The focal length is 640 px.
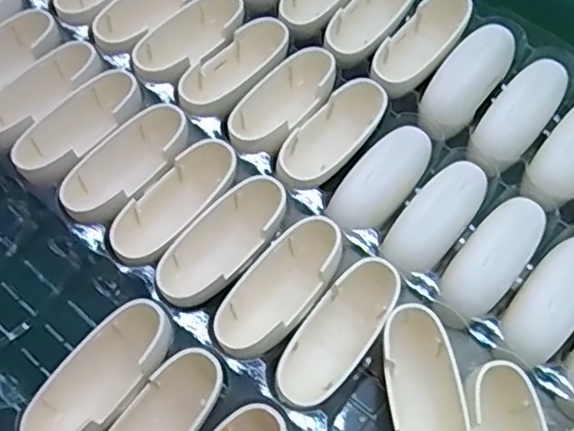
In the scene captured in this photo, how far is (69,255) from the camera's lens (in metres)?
0.297

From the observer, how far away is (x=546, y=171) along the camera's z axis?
310 mm

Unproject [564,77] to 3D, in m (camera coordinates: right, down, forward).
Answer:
(0.140, -0.069, 0.321)

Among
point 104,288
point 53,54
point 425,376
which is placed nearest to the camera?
point 425,376

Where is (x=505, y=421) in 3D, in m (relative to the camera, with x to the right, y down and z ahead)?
(0.086, 0.081, 0.250)

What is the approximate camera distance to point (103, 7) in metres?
0.339

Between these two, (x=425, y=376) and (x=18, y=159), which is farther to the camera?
(x=18, y=159)

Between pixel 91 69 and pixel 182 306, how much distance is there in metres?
0.134

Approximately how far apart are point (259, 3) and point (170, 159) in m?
0.108

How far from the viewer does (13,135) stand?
0.297m

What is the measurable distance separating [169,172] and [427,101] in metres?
0.134

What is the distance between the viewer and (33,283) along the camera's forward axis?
295 mm

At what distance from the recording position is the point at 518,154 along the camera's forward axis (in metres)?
0.319

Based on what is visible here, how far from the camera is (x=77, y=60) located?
12.46 inches

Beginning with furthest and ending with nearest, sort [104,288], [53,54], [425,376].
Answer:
1. [53,54]
2. [104,288]
3. [425,376]

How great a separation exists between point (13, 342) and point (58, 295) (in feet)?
0.088

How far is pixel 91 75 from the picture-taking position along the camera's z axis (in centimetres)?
31.6

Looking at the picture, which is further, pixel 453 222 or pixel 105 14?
pixel 105 14

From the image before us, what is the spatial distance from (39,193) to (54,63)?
0.072m

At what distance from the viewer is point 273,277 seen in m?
0.287

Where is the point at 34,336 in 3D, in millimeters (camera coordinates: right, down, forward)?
(-112, 53, 281)

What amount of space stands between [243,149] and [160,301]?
84 millimetres
